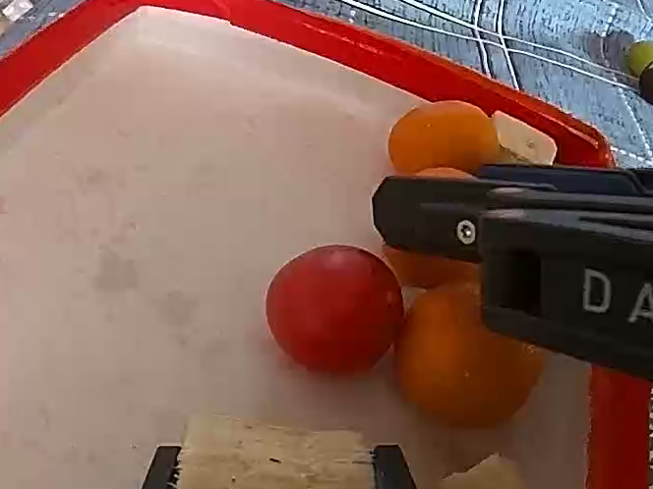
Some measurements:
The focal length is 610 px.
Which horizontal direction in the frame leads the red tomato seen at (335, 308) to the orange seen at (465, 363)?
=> right
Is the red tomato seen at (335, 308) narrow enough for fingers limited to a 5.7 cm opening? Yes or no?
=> yes
